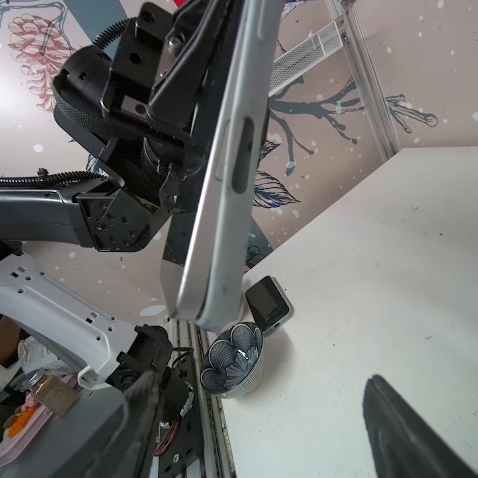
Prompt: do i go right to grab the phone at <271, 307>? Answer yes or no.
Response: yes

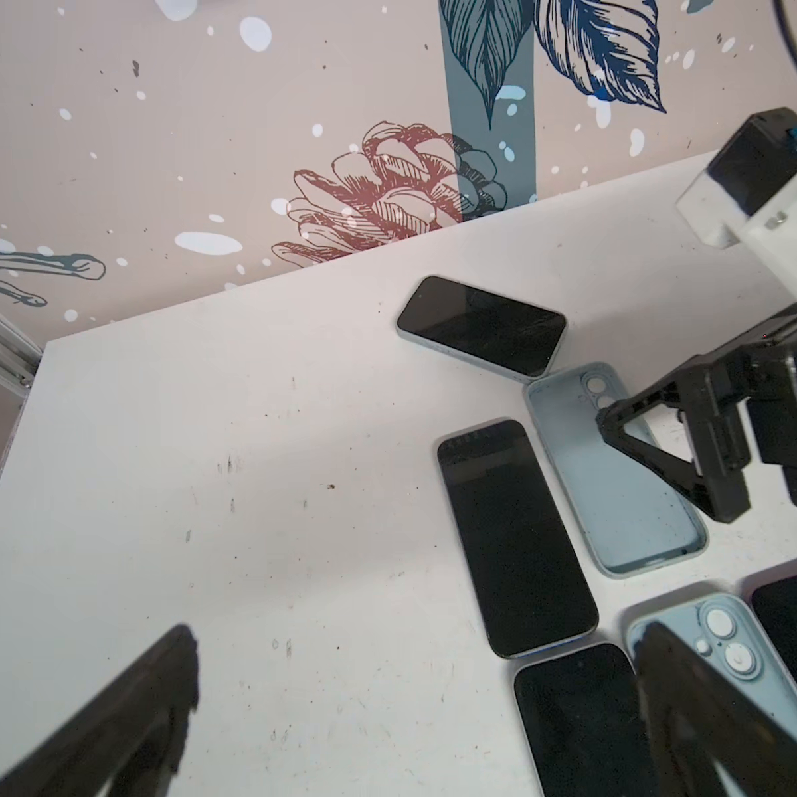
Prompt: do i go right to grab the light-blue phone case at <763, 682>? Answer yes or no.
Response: yes

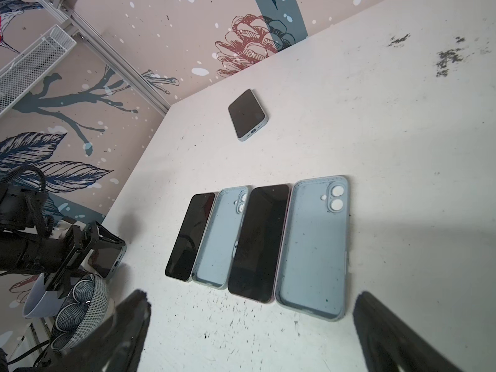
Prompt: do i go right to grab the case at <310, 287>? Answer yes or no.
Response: yes

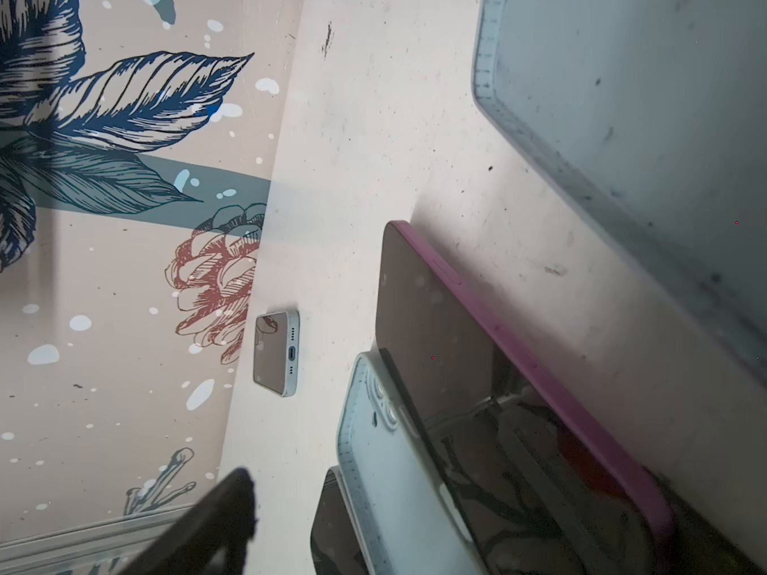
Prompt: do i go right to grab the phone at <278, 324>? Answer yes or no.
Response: no

